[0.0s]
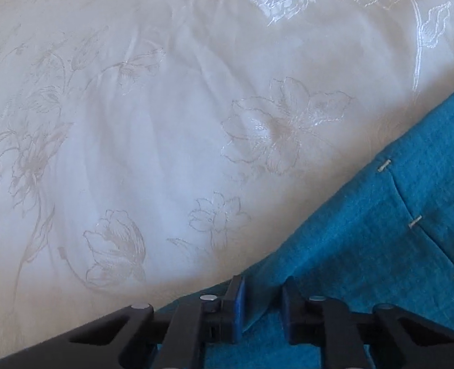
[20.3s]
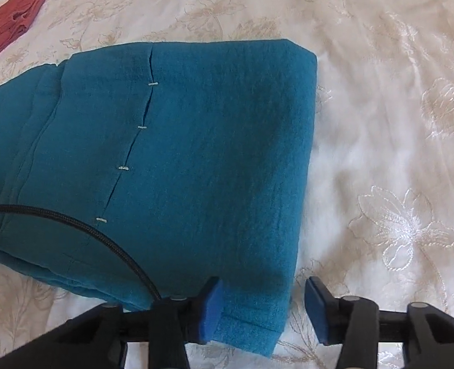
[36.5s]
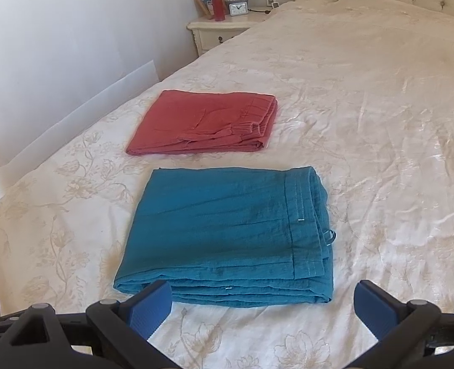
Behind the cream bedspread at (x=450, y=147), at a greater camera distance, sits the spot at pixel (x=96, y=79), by 34.0 inches.
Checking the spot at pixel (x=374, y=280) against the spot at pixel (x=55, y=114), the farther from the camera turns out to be the spot at pixel (x=55, y=114).
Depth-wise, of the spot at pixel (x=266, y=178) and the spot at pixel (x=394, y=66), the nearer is the spot at pixel (x=266, y=178).
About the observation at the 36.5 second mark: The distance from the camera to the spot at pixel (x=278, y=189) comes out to 18.2 inches.
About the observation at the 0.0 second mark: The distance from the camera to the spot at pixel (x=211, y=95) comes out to 6.8 inches.
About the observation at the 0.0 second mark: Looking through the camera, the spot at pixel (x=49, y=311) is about 6.5 inches away.
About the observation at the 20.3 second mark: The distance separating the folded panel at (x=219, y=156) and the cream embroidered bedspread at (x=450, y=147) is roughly 7.1 inches.
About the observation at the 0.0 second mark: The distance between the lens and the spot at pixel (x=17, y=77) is 10.8 inches.
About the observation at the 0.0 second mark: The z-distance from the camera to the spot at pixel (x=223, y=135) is 6.4 inches.
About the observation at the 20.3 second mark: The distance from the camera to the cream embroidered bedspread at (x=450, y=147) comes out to 7.9 inches.
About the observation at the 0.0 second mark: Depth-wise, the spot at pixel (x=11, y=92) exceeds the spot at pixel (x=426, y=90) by 5.3 inches.
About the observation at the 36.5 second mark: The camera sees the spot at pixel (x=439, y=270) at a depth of 14.3 inches.
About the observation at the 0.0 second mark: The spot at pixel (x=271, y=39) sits 6.9 inches from the camera.
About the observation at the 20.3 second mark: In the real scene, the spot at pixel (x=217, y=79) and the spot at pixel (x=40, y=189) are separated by 7.1 inches, point to point.
